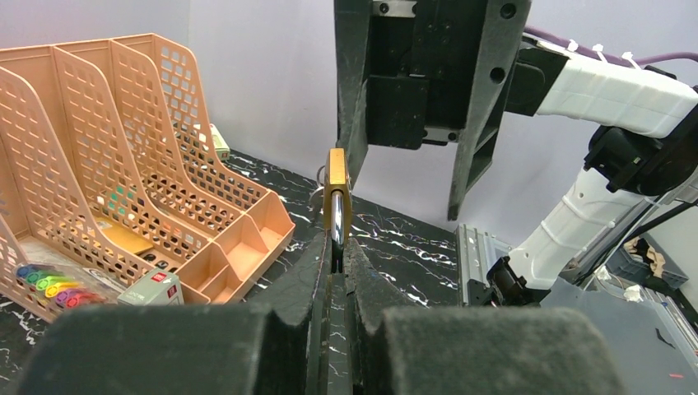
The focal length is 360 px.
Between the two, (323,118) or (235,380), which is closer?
(235,380)

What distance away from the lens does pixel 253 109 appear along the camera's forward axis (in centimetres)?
84.2

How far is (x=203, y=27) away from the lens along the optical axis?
76.5 cm

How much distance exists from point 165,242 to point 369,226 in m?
0.408

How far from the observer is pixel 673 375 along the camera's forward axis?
2.258 feet

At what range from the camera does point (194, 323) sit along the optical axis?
0.033 m

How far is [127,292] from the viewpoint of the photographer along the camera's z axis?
1.206ft

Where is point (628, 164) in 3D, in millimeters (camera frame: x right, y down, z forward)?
(338, -43, 415)

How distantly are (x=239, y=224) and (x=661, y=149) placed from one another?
22.01 inches

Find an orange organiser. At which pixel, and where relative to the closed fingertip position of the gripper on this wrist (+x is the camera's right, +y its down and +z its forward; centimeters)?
(99, 123), offset (-32.7, -12.2, 32.8)

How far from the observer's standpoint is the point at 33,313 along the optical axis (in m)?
0.447

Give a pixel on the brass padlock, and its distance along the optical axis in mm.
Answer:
[337, 193], 148 mm

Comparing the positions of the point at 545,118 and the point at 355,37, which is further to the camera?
the point at 545,118

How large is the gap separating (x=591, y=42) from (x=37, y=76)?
0.861 meters

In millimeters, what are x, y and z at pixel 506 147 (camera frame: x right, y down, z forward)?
(356, -115, 770)

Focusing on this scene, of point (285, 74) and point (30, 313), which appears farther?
point (285, 74)

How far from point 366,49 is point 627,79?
0.296m

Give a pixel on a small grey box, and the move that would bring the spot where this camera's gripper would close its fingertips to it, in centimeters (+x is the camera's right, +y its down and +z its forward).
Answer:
(152, 290), offset (-20.1, 7.8, 22.9)

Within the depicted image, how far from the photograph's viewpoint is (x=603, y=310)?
78.5 centimetres

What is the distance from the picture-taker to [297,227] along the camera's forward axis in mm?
719
